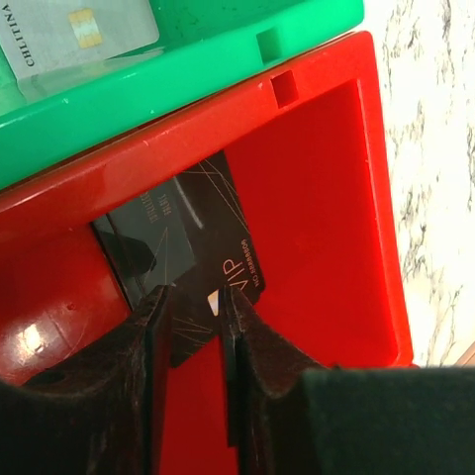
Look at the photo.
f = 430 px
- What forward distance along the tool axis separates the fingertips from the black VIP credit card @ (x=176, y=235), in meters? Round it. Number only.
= 0.03
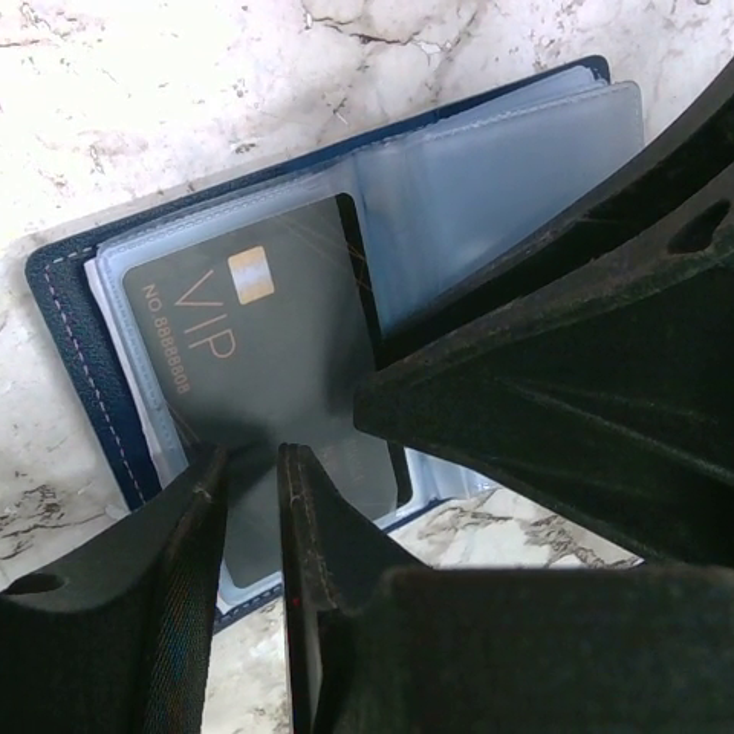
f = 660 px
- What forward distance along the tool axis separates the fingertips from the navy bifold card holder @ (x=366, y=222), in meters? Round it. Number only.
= 0.05
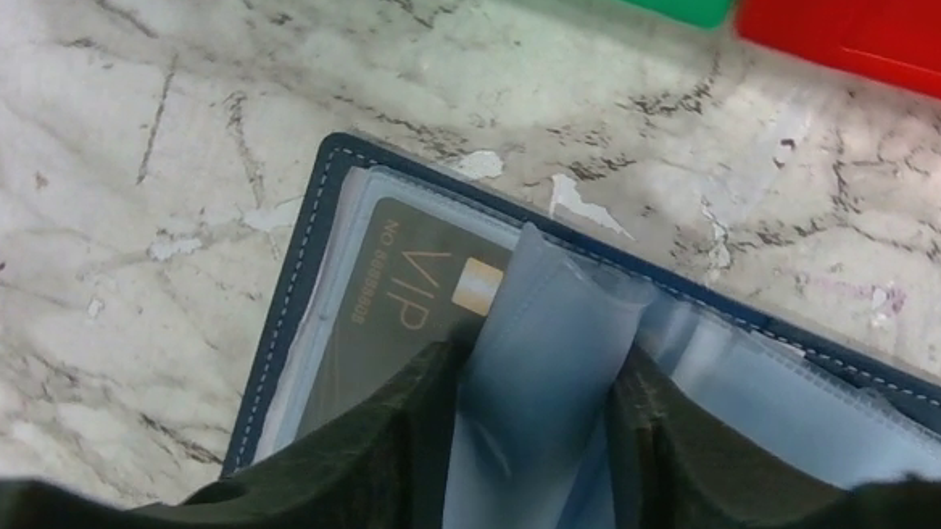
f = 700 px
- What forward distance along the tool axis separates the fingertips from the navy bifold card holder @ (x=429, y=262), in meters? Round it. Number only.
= 0.02
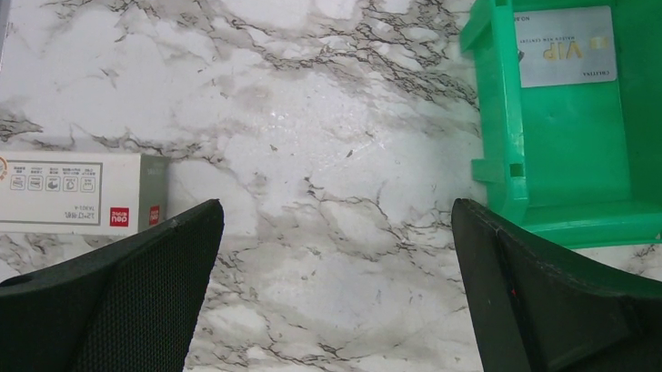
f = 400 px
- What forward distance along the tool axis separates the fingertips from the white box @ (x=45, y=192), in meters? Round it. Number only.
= 0.07
